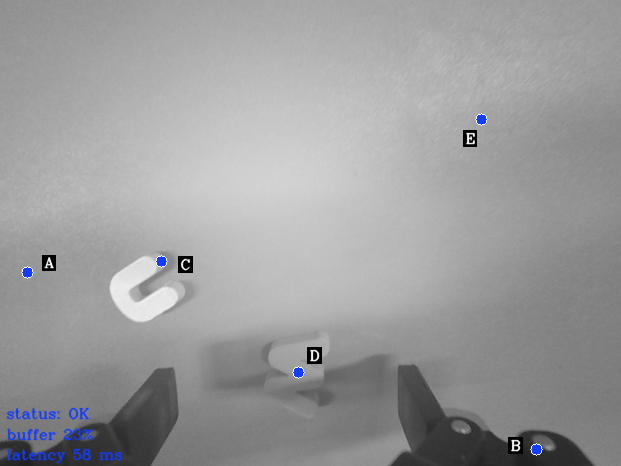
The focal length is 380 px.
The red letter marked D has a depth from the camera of 15.4 cm.
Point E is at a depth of 14.3 cm.
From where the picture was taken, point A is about 15.7 cm away.
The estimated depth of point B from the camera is 9.3 cm.
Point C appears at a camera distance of 15.1 cm.
